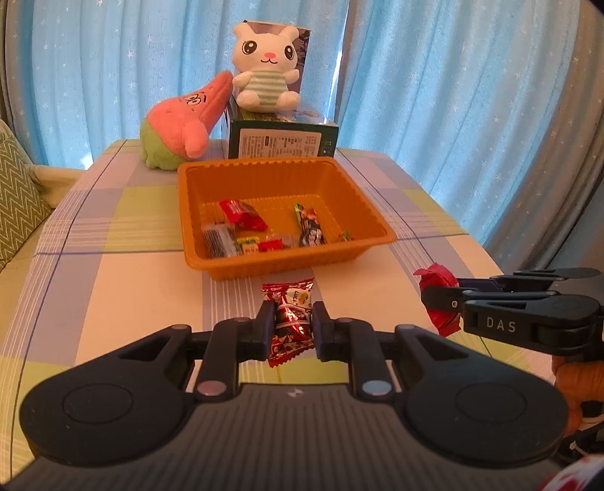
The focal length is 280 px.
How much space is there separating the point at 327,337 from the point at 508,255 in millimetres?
1387

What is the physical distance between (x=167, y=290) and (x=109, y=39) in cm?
86.9

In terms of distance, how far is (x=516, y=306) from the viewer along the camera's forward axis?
0.388 ft

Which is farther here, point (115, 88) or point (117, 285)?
point (115, 88)

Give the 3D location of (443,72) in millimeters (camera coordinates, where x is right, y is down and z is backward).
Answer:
(452, -503, -659)

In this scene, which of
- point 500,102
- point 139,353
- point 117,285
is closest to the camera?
point 139,353

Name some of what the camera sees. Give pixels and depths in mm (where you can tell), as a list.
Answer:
- orange plastic tray (286, 264)
- shiny patterned red candy wrapper (291, 319): 143 mm

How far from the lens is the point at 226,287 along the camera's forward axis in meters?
0.329

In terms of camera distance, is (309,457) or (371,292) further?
(371,292)

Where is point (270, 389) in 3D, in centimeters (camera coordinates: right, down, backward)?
(-0.6, 3.5, -5.9)

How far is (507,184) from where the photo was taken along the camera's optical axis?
0.806m

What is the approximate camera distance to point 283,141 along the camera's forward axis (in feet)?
1.585

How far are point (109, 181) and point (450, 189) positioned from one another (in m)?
1.043

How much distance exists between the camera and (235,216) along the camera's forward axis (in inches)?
14.59

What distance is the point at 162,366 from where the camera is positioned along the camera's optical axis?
64 millimetres

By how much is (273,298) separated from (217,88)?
50.9 centimetres

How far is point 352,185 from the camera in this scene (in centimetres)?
43.7

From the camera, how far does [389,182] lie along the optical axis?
63.3cm
